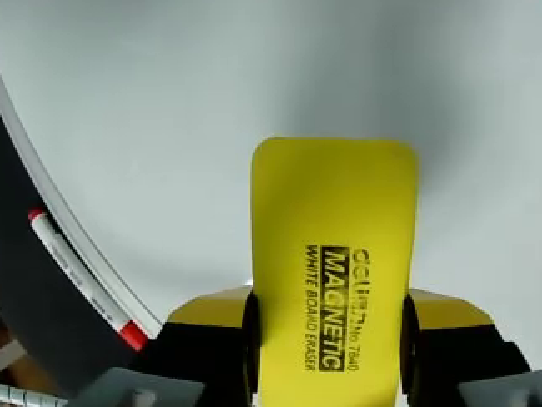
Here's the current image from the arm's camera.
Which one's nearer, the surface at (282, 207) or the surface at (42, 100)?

the surface at (282, 207)

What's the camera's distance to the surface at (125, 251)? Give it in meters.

approximately 0.210 m

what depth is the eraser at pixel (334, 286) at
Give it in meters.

approximately 0.096 m

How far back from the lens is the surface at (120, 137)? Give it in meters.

approximately 0.199 m

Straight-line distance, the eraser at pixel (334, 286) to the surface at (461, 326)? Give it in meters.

approximately 0.037 m

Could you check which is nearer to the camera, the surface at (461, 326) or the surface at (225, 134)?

the surface at (461, 326)

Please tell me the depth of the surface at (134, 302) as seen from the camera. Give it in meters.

approximately 0.215 m

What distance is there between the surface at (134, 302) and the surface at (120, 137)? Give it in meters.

approximately 0.105 m

